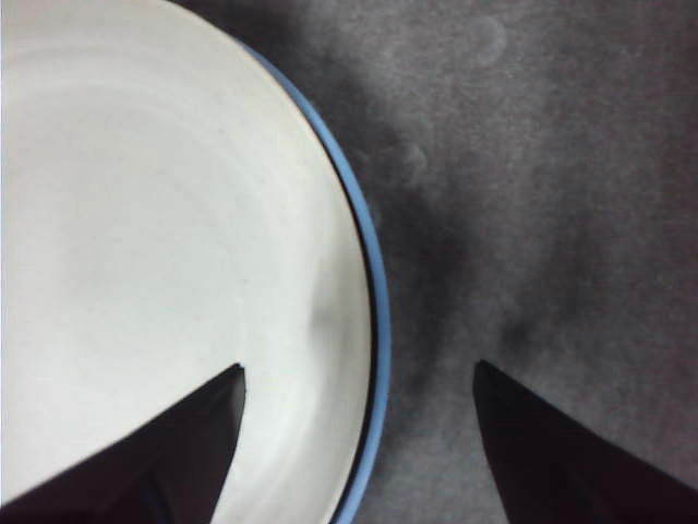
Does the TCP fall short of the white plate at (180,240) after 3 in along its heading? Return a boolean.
false
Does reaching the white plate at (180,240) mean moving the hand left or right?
left
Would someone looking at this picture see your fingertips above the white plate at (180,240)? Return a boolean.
false
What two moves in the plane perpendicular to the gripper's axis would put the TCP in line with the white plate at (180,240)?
2.3 in to the left; 0.8 in up
